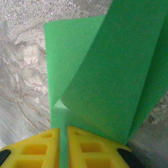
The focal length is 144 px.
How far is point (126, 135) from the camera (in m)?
0.066
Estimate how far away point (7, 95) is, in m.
0.170
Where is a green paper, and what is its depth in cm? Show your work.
Pixel: (109, 75)
Endpoints: (111, 4), (119, 142)
Span in the image = sqrt((119 - 111)^2 + (142 - 4)^2) = 138 px
True span: about 6.3 cm
Depth = focal length * true span / span in the image = 144 * 6.3 / 138 = 6.6 cm
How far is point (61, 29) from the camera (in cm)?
8.2
